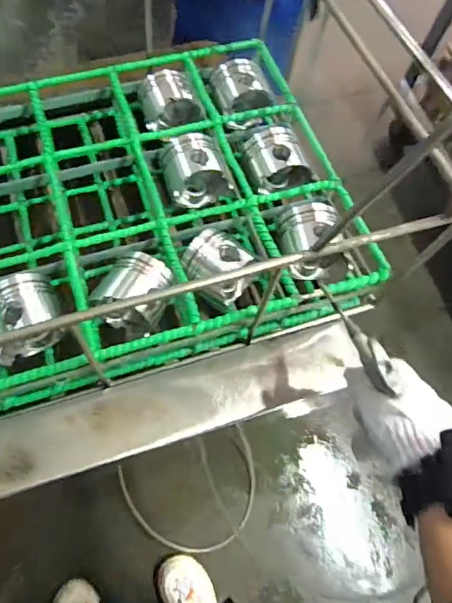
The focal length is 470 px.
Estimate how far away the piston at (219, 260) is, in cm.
64.9
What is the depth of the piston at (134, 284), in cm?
65.2
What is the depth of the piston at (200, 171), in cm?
74.1
